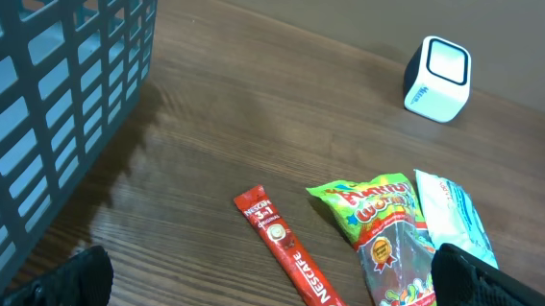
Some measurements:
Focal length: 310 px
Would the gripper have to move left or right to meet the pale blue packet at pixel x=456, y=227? Right.
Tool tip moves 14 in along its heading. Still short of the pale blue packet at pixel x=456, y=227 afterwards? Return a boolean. False
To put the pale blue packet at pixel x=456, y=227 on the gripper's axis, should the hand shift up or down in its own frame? Down.
